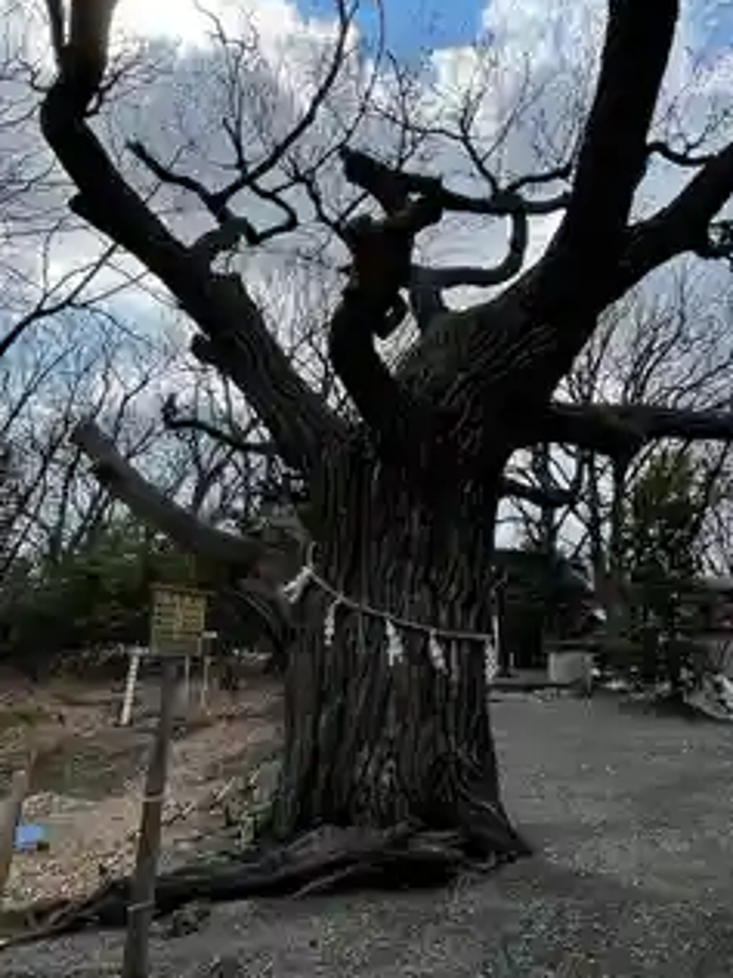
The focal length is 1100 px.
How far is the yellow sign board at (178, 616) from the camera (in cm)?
448.4
